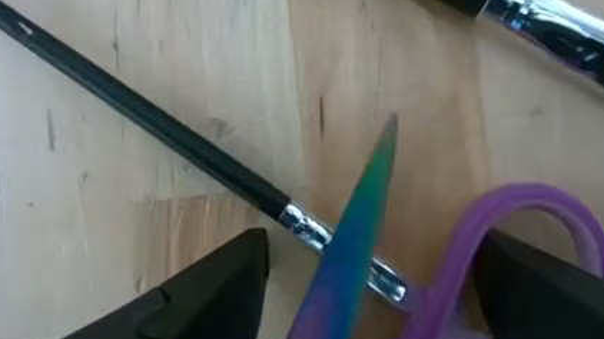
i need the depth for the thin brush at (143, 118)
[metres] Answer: The thin brush at (143, 118) sits about 0.101 m away.
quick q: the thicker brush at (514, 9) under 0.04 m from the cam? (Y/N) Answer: N
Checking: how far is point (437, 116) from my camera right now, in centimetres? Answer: About 10.3 cm.
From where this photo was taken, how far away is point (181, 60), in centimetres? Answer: Its depth is about 10.6 cm.
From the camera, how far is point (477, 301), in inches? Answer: The camera is 4.0 in from point (477, 301).
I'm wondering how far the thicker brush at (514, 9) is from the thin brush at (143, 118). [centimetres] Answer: They're about 8.2 cm apart.
